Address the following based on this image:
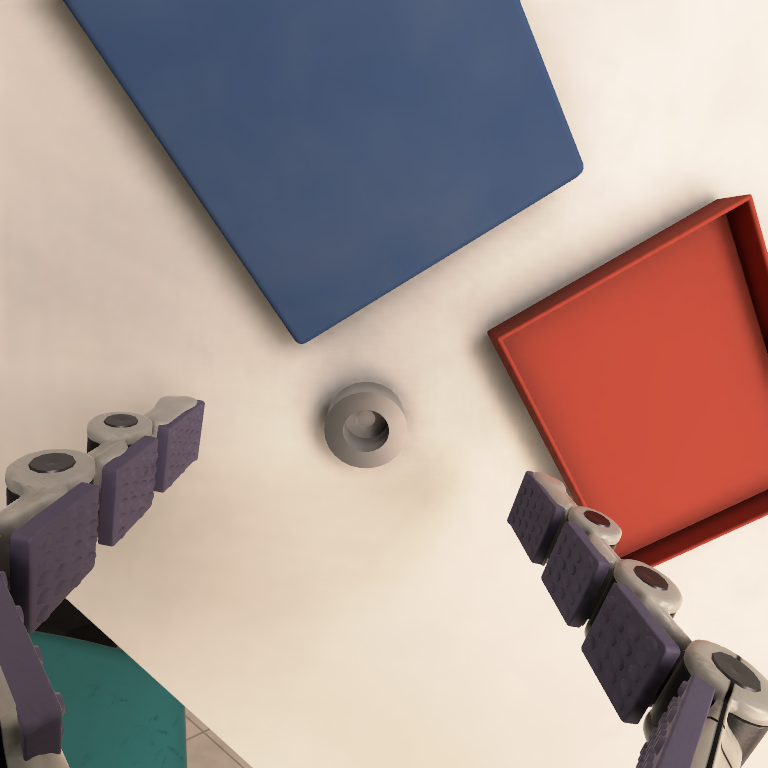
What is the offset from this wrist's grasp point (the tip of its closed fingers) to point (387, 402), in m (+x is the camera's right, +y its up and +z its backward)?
(0.008, 0.021, -0.024)

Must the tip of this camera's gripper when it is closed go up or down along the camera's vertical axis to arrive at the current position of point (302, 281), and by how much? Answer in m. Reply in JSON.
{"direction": "up", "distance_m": 0.066}

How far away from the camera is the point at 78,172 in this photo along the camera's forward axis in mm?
153

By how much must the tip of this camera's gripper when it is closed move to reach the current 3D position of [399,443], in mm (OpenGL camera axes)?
(14, 3, -30)

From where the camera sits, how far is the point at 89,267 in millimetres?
164

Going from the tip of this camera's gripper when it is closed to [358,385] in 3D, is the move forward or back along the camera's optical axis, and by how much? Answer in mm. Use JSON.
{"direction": "forward", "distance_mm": 31}

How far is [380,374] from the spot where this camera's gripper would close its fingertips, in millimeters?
48

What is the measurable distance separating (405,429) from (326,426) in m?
0.034

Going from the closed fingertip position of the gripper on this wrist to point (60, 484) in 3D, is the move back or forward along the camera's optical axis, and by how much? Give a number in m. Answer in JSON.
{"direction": "back", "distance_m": 0.065}

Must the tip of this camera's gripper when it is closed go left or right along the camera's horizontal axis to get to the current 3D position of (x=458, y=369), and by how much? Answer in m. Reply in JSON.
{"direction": "right", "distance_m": 0.040}

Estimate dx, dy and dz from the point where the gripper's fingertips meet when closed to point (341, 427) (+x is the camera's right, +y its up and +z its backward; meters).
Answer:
(-0.011, 0.010, -0.027)

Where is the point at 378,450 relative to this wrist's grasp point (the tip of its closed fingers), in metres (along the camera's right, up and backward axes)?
(0.004, 0.000, -0.030)

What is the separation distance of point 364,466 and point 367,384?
0.120 ft

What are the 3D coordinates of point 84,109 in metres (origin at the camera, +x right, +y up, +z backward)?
(-0.109, 0.100, -0.147)

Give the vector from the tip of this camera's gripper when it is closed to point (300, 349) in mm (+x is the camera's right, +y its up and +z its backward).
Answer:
(-30, 44, -30)

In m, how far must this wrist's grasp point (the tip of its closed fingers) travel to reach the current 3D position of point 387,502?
0.063

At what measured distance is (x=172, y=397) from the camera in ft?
0.431

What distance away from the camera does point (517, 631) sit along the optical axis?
0.231 m

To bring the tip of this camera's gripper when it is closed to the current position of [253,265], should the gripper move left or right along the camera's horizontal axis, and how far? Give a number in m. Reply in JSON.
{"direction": "left", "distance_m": 0.040}

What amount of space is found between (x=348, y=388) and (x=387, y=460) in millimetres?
36
